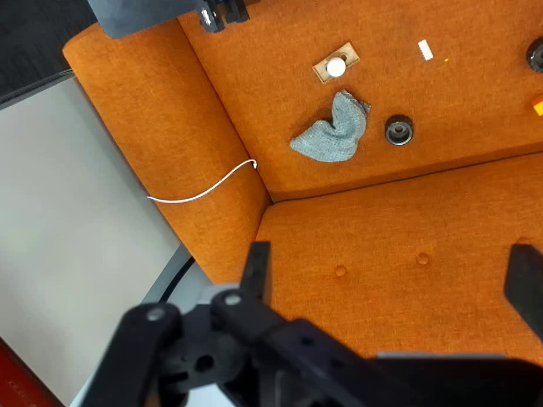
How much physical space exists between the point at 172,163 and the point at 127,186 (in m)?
0.175

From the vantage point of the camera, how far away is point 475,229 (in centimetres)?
81.5

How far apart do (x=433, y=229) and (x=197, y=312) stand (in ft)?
2.681

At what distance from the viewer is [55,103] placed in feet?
3.091

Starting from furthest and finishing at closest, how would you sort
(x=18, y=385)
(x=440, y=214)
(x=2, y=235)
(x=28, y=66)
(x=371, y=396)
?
(x=28, y=66), (x=440, y=214), (x=2, y=235), (x=18, y=385), (x=371, y=396)

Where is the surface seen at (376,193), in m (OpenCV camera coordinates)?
(0.243, -0.023, 0.990)

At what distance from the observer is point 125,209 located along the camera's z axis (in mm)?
1058

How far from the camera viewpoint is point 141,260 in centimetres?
107.3

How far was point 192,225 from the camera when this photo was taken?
106.6 cm

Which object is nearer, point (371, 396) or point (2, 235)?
point (371, 396)

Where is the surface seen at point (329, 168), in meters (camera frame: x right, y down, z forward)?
(0.141, -0.085, 1.046)

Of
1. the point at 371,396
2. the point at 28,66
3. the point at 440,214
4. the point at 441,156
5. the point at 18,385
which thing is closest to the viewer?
the point at 371,396

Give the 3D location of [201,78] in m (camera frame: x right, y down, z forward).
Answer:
(-0.154, -0.280, 0.991)

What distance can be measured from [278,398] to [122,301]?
0.969 meters

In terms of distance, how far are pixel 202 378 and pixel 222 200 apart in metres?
0.928

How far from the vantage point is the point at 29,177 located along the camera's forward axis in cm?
85.4

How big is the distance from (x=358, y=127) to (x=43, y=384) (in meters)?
0.686

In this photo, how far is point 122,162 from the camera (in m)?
1.083

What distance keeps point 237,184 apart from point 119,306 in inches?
14.93

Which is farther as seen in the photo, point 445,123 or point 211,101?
point 211,101

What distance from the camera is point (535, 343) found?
0.677 metres

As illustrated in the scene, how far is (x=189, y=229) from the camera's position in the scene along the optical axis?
107.7cm
